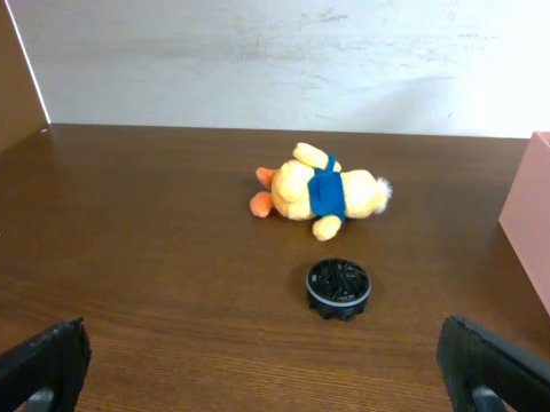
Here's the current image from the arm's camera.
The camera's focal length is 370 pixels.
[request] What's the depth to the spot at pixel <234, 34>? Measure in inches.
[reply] Approximately 21.4 in
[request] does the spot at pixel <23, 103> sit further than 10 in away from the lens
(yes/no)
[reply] Yes
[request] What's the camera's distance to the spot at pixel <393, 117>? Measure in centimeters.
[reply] Approximately 57.9 cm
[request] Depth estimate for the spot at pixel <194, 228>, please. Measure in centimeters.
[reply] Approximately 40.3 cm
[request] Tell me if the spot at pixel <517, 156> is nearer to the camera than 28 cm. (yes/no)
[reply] No
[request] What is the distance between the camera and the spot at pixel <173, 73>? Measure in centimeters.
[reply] Approximately 59.2 cm
